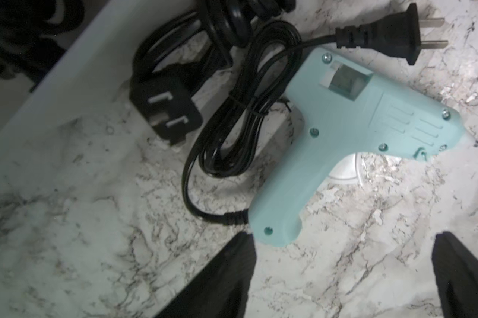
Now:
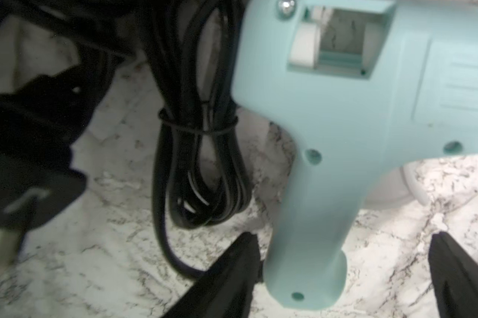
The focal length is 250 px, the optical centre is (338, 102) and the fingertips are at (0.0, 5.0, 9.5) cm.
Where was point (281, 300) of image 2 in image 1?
[256, 233]
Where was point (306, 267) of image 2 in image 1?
[280, 209]
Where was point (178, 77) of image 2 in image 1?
[253, 79]
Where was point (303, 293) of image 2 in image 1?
[273, 228]
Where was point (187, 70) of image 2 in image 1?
[258, 77]
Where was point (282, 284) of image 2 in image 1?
[260, 220]
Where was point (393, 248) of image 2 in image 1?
[344, 234]
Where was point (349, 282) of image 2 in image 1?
[306, 262]
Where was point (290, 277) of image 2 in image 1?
[268, 215]
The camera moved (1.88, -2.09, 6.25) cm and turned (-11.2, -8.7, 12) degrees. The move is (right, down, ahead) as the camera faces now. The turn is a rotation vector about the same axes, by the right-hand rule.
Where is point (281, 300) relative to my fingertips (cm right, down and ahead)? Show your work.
Match in image 1: (256, 233)
Lens distortion: small
With the camera's turn undone = (256, 233) rotated by (11.2, 8.7, -12) degrees = (322, 182)
Shift in y = 182 − 300 = -118 px
Pixels from centre = 182 − 102 = 80 px
Depth = (focal length × move down − pixels from centre × move ahead) / shift = (250 × (-2.09) − 80 × 6.25) / (-118) = (-522.5 − 500) / (-118) = -1022.5 / (-118) = 8.7 cm
Right of the camera ≈ -2.0 cm
Down from the camera ≈ 6.4 cm
Offset = (right, down, depth) − fingertips = (-2.0, 6.4, 8.7) − (0.0, 5.0, 9.5) = (-2.0, 1.4, -0.8) cm
Between the fingers? maybe
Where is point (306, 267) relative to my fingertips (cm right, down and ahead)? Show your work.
Match in image 1: (280, 209)
Lens distortion: small
With the camera's turn undone = (280, 209) rotated by (11.2, 8.7, -12) degrees = (338, 159)
Shift in y = 159 − 267 = -108 px
Pixels from centre = 159 − 102 = 57 px
Depth = (focal length × move down − pixels from centre × move ahead) / shift = (250 × (-2.09) − 57 × 6.25) / (-108) = (-522.5 − 356.25) / (-108) = -878.75 / (-108) = 8.1 cm
Right of the camera ≈ -1.1 cm
Down from the camera ≈ 5.1 cm
Offset = (right, down, depth) − fingertips = (-1.1, 5.1, 8.1) − (0.0, 5.0, 9.5) = (-1.1, 0.1, -1.4) cm
Between the fingers? yes
